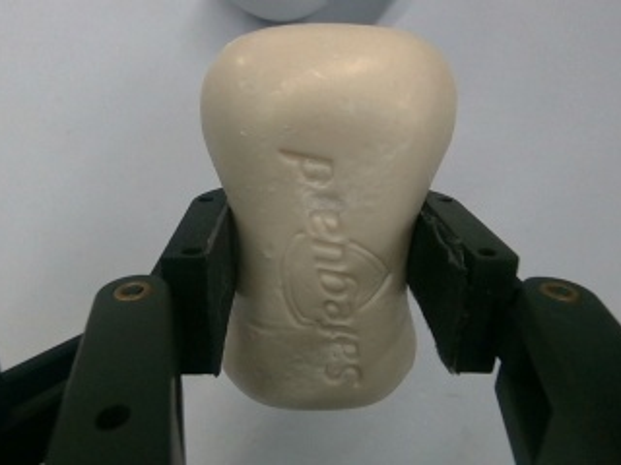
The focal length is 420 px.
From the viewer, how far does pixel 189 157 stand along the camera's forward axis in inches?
8.70

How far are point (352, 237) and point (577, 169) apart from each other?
0.19m

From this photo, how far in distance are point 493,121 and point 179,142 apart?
17.1 centimetres

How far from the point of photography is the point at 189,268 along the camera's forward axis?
75mm

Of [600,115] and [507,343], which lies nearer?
[507,343]

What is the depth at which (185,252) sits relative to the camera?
0.08 metres

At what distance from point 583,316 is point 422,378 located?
0.457 feet

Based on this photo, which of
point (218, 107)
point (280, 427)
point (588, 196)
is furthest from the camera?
point (588, 196)

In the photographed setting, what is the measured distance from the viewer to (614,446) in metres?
0.05

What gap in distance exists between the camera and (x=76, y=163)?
218mm

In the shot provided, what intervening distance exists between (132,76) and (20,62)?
6.7cm

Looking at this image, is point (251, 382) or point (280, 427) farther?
point (280, 427)

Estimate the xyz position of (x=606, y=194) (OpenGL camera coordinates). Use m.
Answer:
(0.154, 0.020, -0.224)

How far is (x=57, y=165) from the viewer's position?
21.7 centimetres

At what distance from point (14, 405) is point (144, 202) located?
163 millimetres

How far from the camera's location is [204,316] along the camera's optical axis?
77 millimetres

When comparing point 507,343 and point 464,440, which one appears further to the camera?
point 464,440

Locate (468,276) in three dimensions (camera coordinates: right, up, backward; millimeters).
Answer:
(29, -8, -78)

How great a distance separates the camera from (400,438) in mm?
189

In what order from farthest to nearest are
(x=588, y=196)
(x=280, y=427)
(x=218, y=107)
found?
(x=588, y=196) → (x=280, y=427) → (x=218, y=107)

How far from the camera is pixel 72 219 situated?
0.690 feet

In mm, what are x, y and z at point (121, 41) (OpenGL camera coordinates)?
(-110, 111, -237)

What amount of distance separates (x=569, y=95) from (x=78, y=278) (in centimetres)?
27.8
